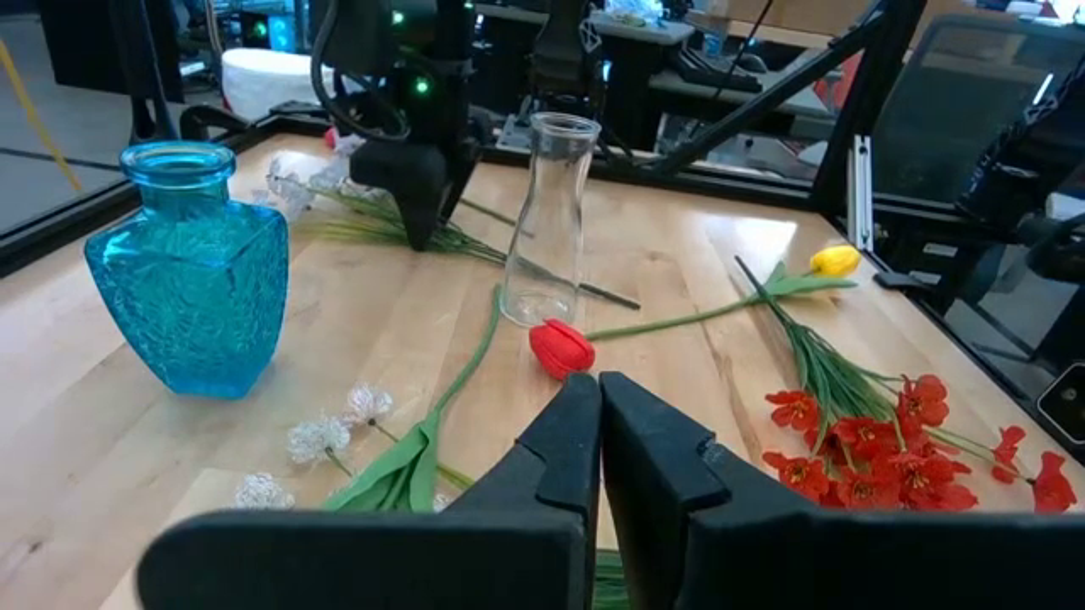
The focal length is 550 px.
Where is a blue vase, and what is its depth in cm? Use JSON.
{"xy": [187, 263], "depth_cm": 25.5}
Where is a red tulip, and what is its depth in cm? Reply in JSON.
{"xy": [563, 349], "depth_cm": 34.3}
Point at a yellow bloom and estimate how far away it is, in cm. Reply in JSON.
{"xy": [834, 263], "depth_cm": 53.8}
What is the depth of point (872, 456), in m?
0.30
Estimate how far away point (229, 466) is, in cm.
26.7
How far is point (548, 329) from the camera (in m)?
0.35
